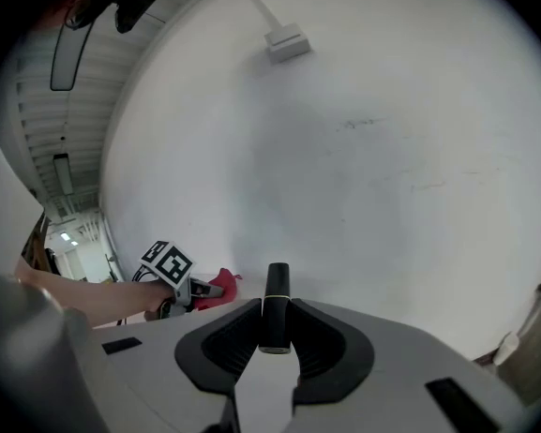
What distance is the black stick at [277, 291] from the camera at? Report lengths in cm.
about 10.3 centimetres
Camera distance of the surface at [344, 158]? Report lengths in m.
about 0.252 metres
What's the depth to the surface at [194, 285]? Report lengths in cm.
about 25.1 centimetres
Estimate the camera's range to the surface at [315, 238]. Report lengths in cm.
about 31.1 centimetres
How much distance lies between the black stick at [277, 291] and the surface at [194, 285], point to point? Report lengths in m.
about 0.231 metres
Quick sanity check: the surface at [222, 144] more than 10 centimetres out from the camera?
yes
